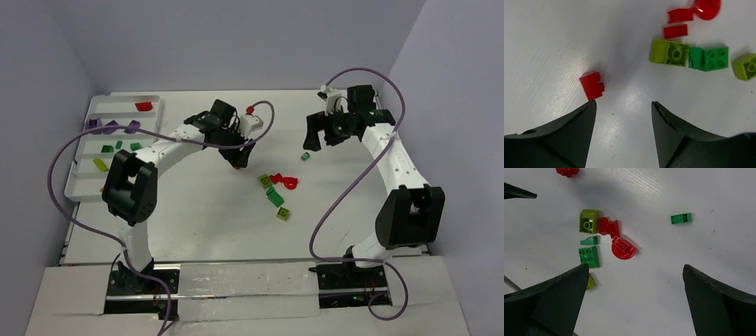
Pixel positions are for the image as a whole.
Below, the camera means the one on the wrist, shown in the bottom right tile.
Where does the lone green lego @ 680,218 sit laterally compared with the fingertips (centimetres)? 7.3 cm right.
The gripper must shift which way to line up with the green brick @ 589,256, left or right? Left.
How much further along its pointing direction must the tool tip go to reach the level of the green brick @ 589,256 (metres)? 0.116 m.
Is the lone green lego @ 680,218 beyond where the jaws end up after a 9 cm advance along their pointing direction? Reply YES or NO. YES.
